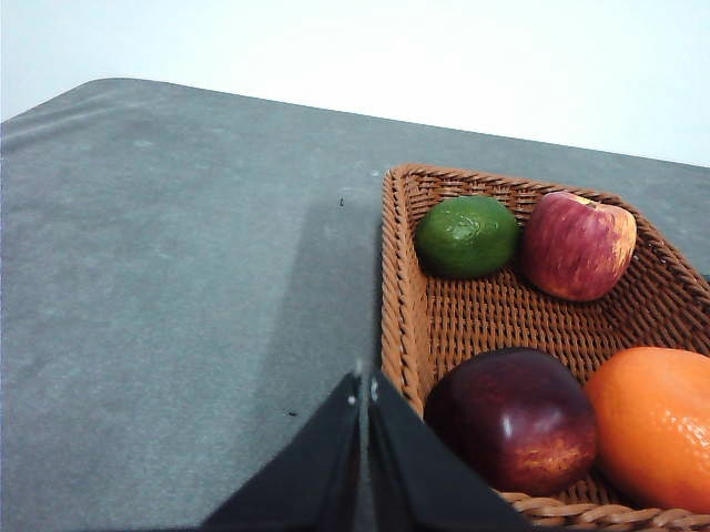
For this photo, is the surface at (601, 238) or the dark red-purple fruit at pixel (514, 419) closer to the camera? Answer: dark red-purple fruit at pixel (514, 419)
